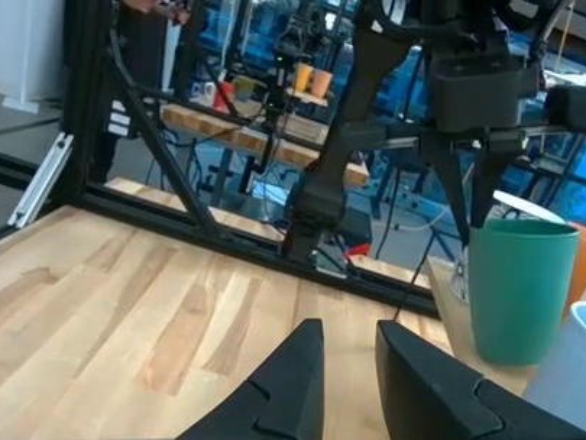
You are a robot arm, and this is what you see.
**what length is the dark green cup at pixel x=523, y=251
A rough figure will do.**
About 0.11 m.

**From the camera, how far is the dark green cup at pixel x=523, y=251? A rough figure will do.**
About 0.32 m.

